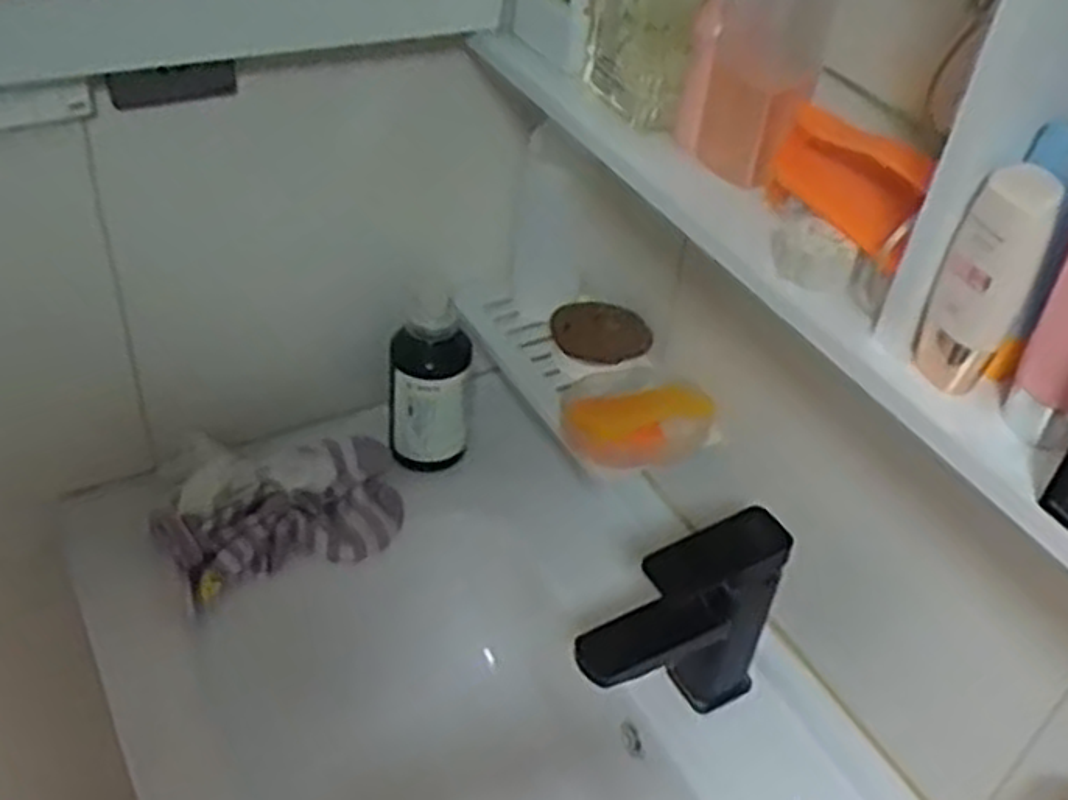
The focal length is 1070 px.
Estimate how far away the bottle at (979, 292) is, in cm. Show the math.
Edges: (1036, 164), (940, 390)
Actual size ≈ 11.2 cm
Size in pixels = √((1036 − 940)² + (390 − 164)²) = 246 px
Distance = focal length × actual size ÷ size in pixels = 1070 × 11.2 ÷ 246 = 48.7 cm
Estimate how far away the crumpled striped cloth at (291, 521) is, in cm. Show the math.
Edges: (152, 539), (391, 464)
Actual size ≈ 20.5 cm
Size in pixels = √((391 − 152)² + (539 − 464)²) = 250 px
Distance = focal length × actual size ÷ size in pixels = 1070 × 20.5 ÷ 250 = 87.7 cm
